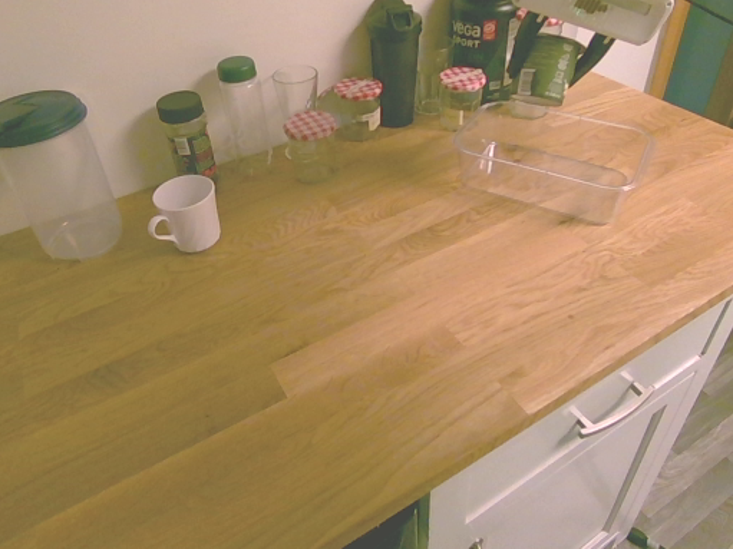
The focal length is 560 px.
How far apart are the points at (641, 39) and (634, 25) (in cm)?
2.6
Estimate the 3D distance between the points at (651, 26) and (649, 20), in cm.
1.0
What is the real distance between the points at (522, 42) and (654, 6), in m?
0.157
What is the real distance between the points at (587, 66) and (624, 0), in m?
0.096
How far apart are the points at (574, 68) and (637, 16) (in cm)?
9.9
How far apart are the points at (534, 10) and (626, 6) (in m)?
0.108
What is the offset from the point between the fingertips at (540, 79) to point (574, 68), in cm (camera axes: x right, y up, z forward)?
4.3, 1.3, -1.4
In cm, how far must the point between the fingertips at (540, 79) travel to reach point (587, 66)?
6.2
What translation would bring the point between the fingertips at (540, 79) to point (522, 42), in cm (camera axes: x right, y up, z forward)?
-3.6, 4.1, -3.9
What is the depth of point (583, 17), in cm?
69.9
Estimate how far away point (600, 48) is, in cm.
73.6
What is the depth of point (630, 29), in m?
0.709
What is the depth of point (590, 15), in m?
0.696
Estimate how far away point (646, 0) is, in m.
0.685
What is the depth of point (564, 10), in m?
0.692
